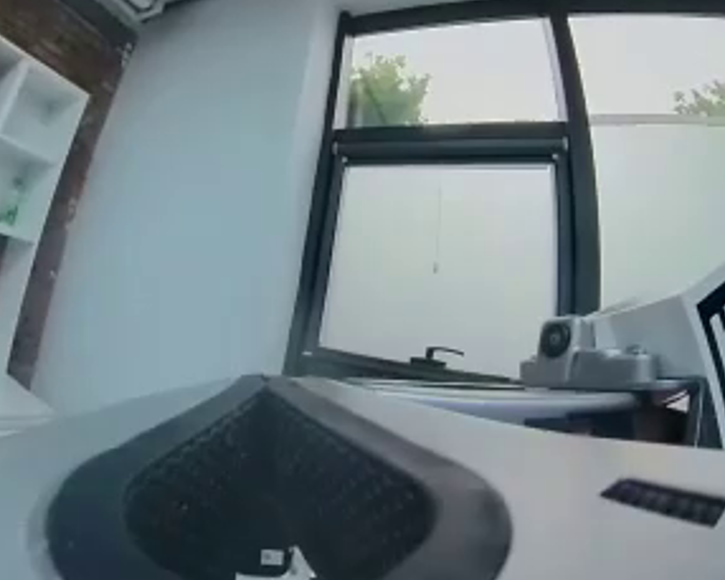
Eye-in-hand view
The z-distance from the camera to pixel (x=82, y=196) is 151 centimetres.
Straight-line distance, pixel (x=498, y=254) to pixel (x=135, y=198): 145 centimetres.
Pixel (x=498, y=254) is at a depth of 136 centimetres.
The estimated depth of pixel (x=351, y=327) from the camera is 145 centimetres.
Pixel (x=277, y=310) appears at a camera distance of 130 centimetres.
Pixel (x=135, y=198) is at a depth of 141 centimetres.
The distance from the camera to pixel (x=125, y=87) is 154 centimetres.
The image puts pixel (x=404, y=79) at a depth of 153 centimetres.
